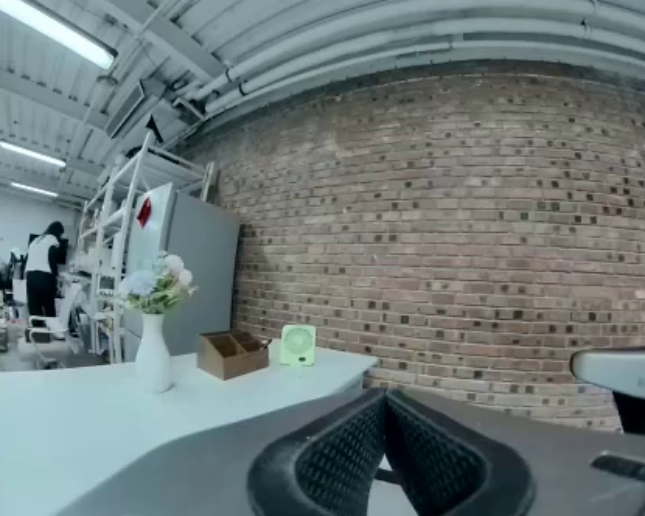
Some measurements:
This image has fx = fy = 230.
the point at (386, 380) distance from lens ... 1.082 m
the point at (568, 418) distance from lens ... 0.570 m
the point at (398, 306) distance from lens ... 1.105 m
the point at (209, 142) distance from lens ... 2.321 m
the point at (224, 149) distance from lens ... 2.115 m
